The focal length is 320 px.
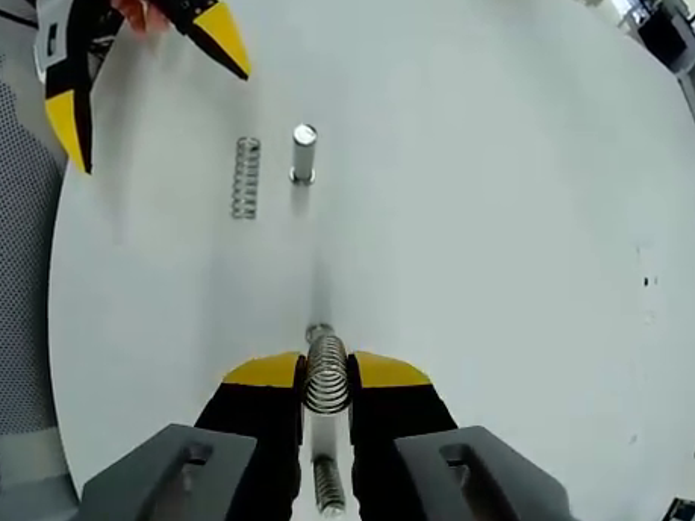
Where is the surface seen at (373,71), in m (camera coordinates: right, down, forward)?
(0.024, -0.149, 0.224)

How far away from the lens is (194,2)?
0.393ft

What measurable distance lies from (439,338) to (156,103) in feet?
0.879

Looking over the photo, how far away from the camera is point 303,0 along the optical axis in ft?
0.736

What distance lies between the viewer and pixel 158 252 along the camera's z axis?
0.594 ft

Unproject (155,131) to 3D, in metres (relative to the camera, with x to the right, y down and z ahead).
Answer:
(-0.140, -0.091, 0.189)

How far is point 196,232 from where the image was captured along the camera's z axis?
18.7 cm

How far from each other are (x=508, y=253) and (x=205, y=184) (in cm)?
22.3

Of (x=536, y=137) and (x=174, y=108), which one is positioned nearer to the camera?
(x=174, y=108)

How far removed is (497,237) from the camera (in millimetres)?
223

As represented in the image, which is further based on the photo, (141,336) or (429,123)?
(429,123)

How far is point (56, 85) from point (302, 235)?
0.583 feet

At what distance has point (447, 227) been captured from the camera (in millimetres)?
217

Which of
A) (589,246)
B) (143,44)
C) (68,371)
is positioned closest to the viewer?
(68,371)

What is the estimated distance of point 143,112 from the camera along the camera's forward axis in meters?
0.188

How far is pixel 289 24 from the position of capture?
0.218 m

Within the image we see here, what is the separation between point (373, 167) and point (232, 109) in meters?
0.110

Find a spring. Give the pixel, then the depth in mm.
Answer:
(329, 388), 104 mm
